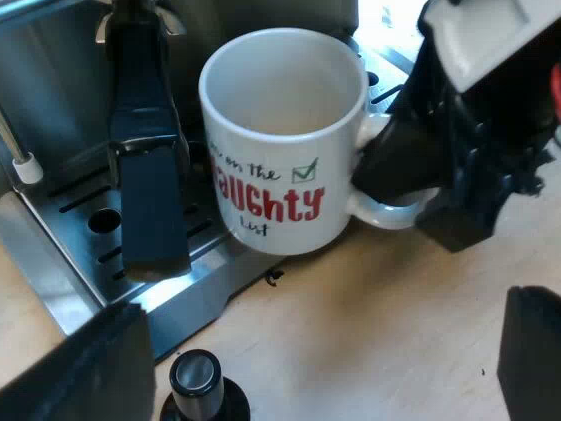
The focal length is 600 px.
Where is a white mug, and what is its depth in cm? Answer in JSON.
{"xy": [279, 139], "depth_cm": 26.4}
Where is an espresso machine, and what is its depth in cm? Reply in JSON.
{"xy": [59, 69], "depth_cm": 34.2}
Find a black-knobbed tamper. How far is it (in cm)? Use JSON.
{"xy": [201, 389], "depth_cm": 28.8}
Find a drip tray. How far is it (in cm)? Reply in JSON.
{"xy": [89, 219], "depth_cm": 36.4}
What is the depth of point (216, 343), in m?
0.378
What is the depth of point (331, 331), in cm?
38.7
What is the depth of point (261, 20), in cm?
43.3
